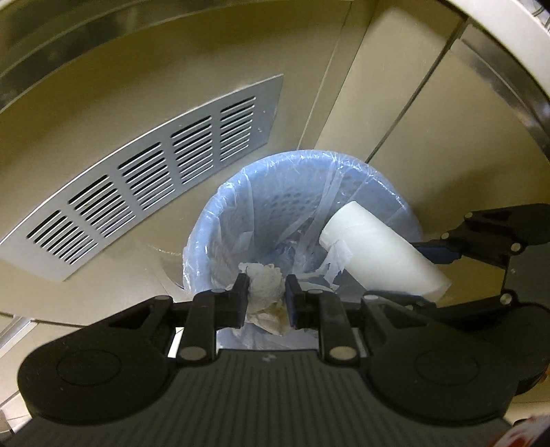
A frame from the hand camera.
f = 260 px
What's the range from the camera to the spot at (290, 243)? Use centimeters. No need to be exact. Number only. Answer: 39
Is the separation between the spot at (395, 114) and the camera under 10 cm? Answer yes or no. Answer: No.
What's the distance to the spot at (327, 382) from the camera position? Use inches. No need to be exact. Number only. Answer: 2
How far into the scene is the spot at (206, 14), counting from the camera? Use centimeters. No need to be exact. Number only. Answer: 9
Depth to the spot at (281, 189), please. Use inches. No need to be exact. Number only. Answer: 11
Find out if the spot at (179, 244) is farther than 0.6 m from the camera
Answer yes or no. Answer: No.
